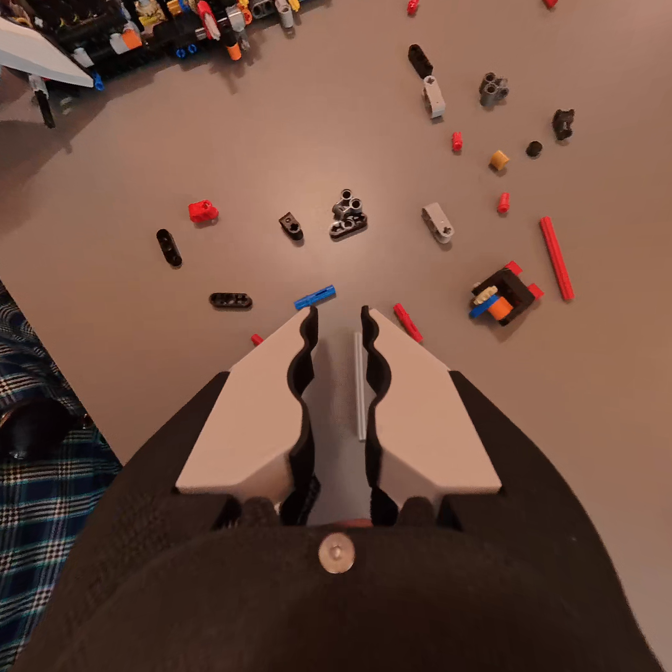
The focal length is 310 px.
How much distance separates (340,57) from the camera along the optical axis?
20.3 centimetres

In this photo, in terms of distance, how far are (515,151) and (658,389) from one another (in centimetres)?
15.0

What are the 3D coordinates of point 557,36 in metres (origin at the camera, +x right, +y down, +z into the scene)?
(0.139, -0.188, 0.194)

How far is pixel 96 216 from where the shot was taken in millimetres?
194

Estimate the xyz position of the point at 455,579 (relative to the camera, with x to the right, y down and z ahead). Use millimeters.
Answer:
(18, 37, 46)

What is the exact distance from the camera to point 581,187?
0.575 feet

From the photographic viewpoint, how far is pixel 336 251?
0.179 metres

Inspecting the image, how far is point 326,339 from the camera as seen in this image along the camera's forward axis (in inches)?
6.71

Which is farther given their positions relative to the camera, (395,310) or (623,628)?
(395,310)

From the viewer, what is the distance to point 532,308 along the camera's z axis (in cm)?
16.5

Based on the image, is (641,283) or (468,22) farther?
(468,22)

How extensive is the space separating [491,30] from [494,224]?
133mm

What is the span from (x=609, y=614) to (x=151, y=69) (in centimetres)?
32.1

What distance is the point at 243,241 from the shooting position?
18.5 cm

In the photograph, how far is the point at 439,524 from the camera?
0.063 m

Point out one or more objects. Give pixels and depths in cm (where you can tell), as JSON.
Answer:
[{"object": "long red axle", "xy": [556, 258], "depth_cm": 16.5}, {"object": "thin grey axle rod", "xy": [359, 386]}, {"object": "blue pin", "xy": [314, 297], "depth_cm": 17.1}, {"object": "small black-and-red sub-assembly", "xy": [504, 292], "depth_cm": 16.5}, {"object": "short red axle", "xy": [407, 322]}]

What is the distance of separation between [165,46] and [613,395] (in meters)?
0.338

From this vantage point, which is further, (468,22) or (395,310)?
(468,22)
